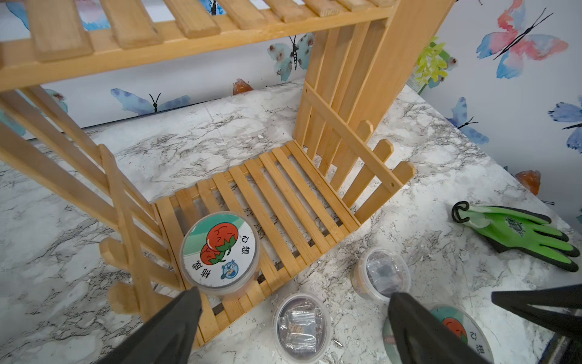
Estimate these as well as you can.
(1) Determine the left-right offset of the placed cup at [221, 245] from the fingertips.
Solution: 79 millimetres left
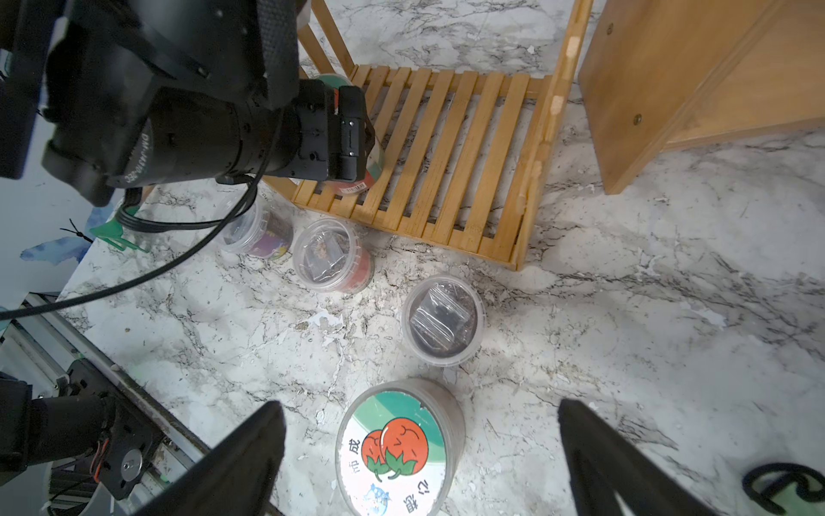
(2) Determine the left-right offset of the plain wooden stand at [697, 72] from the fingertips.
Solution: 167 millimetres right
